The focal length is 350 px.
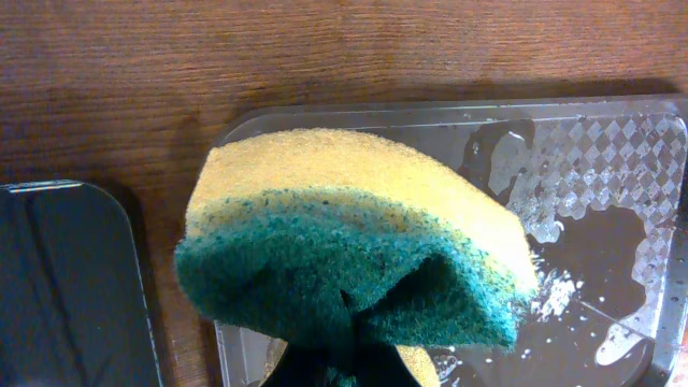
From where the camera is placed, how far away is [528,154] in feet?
0.85

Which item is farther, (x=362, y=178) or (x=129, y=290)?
(x=129, y=290)

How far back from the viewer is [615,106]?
0.27 m

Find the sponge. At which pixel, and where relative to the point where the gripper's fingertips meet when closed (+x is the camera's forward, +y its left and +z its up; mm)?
(344, 237), offset (-29, -1, 26)

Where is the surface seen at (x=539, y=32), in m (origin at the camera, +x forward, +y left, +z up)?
(0.244, -0.137, 0.114)

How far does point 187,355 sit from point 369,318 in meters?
0.20

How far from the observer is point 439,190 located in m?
0.07

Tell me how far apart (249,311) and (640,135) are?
13.50 inches

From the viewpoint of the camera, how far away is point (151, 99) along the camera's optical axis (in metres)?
0.19

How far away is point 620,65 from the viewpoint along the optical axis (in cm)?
26.7

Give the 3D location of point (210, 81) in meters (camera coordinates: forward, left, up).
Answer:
(0.198, 0.077, 0.065)

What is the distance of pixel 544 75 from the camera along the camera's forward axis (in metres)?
0.25

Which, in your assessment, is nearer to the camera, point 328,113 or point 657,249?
point 328,113

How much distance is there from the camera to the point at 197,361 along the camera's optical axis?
0.23 metres

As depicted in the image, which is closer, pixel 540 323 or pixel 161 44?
pixel 161 44

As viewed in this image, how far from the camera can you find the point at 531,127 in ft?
0.84

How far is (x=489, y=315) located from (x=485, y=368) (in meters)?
0.27

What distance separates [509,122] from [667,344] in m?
0.30
